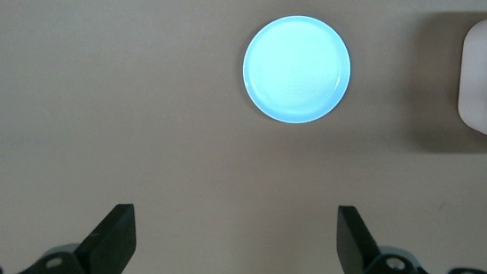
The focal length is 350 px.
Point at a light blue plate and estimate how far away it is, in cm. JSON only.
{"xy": [296, 66], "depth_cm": 60.6}
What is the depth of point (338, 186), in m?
0.64
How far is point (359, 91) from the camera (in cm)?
62.2
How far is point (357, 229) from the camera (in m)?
0.13
